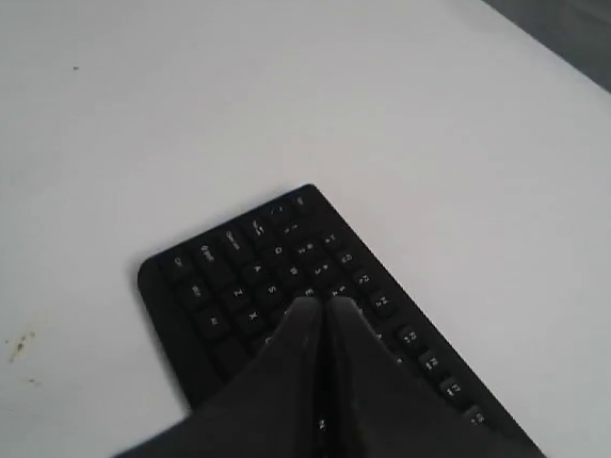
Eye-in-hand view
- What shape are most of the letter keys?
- Most of the letter keys are square with rounded corners.
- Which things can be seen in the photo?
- Black keyboard, white surface, dark gripper
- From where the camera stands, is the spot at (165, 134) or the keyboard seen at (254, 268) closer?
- the keyboard seen at (254, 268)
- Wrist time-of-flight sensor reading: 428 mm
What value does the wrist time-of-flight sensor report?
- The wrist time-of-flight sensor reports 428 mm.
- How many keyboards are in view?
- There is one keyboard in view.
